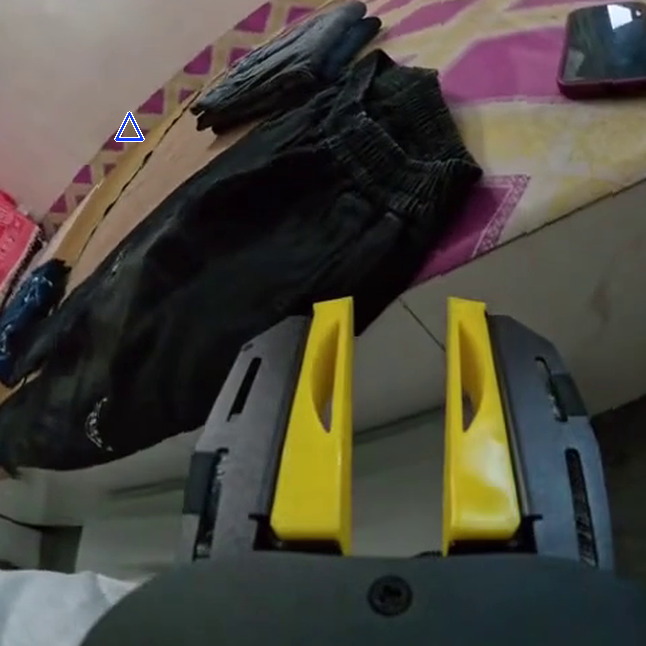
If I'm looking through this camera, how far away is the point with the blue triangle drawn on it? 2.16 meters
